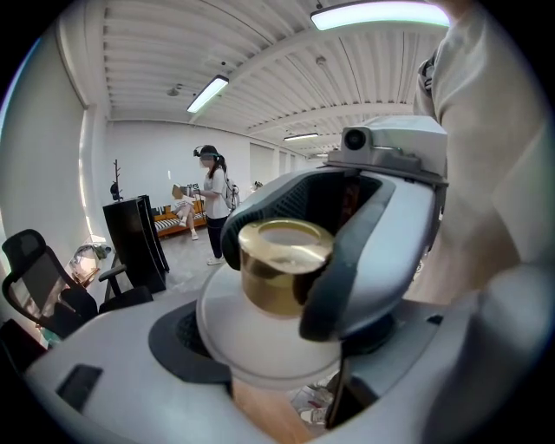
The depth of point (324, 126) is 3.63 m.
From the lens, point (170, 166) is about 2.66 m away.
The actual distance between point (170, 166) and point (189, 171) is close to 0.54 m.
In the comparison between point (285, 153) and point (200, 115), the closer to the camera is point (200, 115).
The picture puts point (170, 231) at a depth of 2.48 m.
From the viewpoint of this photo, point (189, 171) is 3.10 m away.
